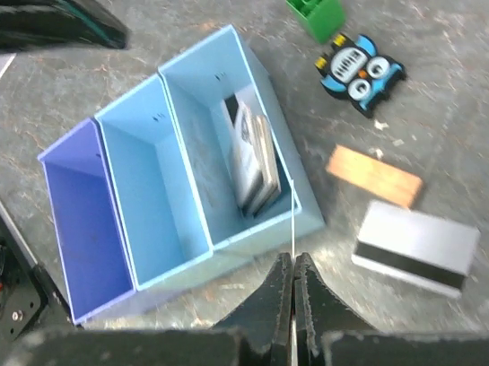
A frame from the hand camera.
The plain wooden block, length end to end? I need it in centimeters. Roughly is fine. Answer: 8 centimetres
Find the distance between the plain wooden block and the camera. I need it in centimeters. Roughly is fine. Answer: 30 centimetres
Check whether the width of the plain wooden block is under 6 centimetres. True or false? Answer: True
